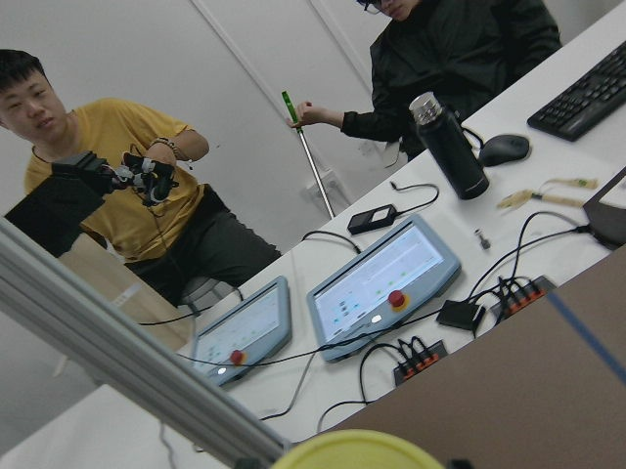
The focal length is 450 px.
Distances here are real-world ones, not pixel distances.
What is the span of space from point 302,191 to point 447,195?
69.69 inches

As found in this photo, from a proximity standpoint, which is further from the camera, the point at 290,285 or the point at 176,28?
the point at 176,28

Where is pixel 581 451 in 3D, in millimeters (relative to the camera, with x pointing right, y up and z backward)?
(221, -182, -373)

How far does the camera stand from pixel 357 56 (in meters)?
2.442

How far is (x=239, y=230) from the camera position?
157.0 cm

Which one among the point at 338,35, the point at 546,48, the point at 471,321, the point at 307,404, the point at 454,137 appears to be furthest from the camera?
the point at 338,35

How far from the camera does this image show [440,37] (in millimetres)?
1451

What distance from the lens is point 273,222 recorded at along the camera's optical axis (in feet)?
9.025

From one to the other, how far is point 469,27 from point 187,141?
3.129ft

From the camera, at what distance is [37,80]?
122.1 centimetres

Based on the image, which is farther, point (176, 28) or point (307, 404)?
point (176, 28)

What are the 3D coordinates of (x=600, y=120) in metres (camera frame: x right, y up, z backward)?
(0.512, 0.201, -0.807)

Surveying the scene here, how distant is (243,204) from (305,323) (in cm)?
188.2

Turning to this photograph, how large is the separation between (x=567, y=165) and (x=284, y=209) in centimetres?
201.2

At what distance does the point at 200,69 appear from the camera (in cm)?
231.8

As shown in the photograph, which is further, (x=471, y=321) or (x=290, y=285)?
(x=290, y=285)

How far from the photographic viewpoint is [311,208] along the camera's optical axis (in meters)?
2.753

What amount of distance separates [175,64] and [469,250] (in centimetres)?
197.4

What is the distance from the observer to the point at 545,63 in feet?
3.766

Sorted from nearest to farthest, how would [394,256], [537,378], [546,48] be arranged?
[537,378] < [394,256] < [546,48]

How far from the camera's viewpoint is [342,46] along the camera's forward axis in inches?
94.60

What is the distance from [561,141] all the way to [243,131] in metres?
1.881

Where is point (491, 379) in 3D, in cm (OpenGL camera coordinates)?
(18.3, -15.2, -46.7)
